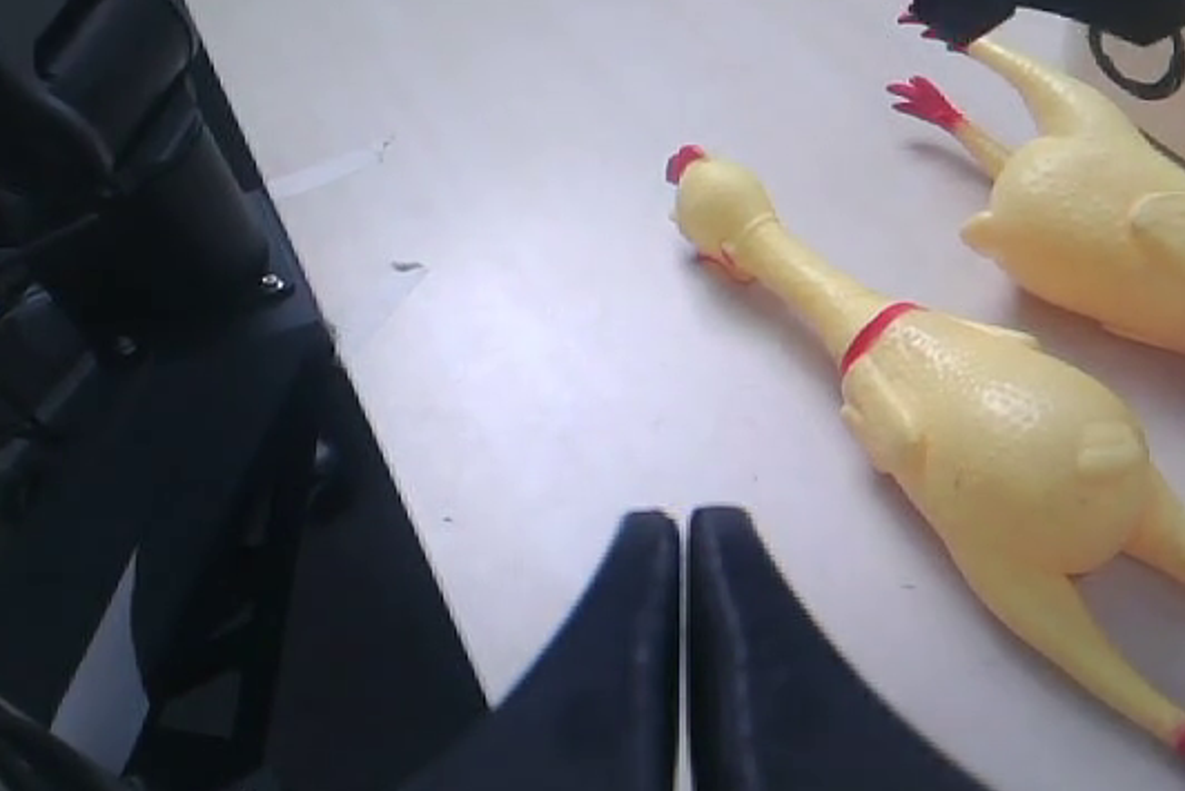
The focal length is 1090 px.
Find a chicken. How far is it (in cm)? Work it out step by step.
Pixel: (1025, 462)
Edge pixels: (940, 535), (1107, 391)
Size in the image = √((1107 - 940)² + (535 - 391)²) = 221 px
True size ≈ 8.2 cm
Distance from the camera = focal length × true size / size in the image = 1090 × 8.2 / 221 = 40.4 cm
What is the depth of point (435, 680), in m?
0.489
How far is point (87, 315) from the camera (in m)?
0.508
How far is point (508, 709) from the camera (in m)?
0.078
